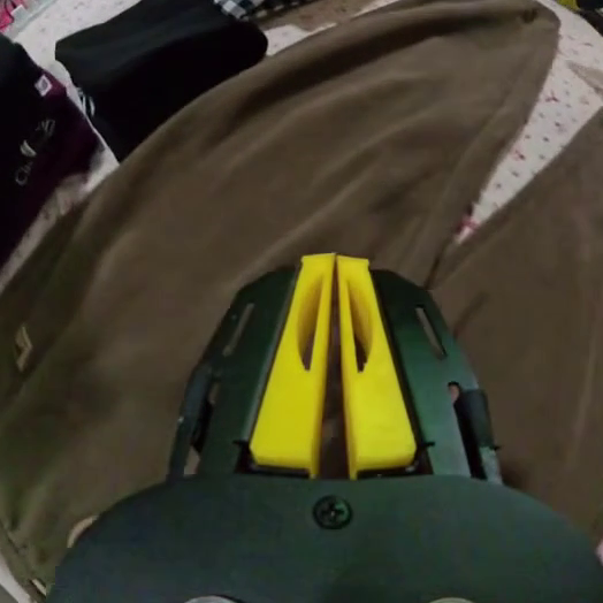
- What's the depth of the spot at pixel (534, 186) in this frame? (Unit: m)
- 0.277 metres
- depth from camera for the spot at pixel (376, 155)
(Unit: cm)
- 29.0 centimetres
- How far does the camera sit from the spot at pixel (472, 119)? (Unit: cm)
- 29.6 centimetres
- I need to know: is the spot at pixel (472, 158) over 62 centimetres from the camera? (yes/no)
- no
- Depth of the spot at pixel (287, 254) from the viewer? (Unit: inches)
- 11.0 inches
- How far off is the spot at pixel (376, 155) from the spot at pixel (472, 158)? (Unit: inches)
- 4.2 inches
